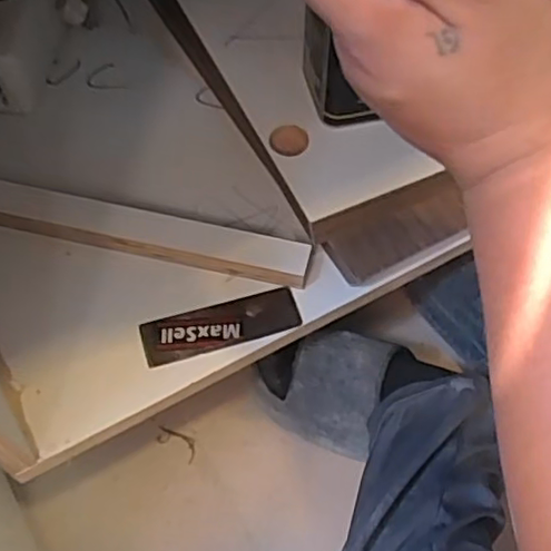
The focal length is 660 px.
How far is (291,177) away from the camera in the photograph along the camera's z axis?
608 millimetres

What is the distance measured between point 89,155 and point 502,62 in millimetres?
498

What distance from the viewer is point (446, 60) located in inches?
9.62

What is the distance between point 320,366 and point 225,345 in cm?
11.1

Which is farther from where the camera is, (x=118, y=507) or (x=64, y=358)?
(x=118, y=507)

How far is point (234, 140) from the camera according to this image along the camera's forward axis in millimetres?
679

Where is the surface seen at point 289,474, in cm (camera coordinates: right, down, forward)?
(1.4, 20.0, 64.0)

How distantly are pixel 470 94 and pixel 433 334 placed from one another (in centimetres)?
49.0

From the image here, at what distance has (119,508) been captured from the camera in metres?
0.62

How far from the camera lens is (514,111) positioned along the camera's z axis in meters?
0.25

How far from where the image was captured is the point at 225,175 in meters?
0.66

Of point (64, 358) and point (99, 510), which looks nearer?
point (64, 358)

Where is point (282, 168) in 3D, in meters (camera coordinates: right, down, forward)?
(0.007, -0.091, 0.614)

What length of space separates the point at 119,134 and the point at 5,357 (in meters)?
0.25

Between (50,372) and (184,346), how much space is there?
4.36 inches

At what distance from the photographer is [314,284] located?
0.59 metres

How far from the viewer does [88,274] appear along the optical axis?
23.74 inches

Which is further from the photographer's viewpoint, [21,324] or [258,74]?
[258,74]

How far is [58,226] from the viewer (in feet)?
1.98

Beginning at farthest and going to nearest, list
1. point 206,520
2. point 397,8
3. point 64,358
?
point 206,520
point 64,358
point 397,8

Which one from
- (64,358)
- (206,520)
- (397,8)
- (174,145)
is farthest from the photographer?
(174,145)

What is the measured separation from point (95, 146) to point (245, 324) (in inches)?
9.64

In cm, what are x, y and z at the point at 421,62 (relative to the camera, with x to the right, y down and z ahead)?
(5.2, -7.4, 24.8)
